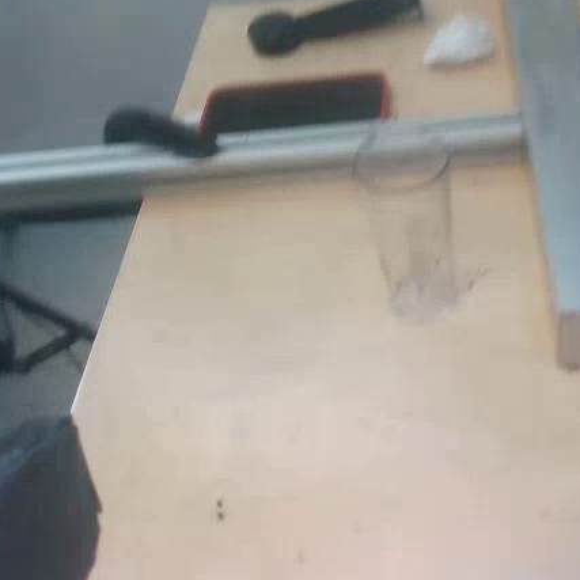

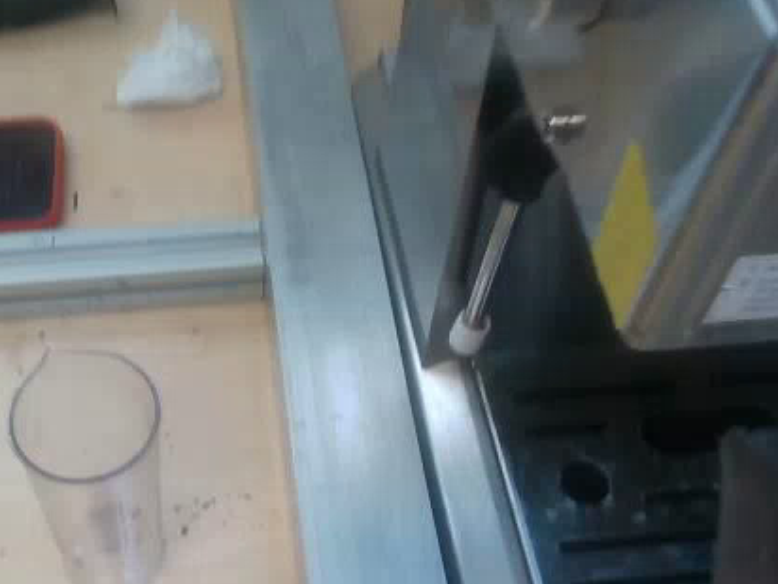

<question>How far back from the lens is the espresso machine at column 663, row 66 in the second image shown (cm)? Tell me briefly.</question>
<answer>Estimated at 24.0 centimetres.</answer>
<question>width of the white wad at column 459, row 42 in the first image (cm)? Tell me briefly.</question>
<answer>Probably around 4.9 centimetres.</answer>
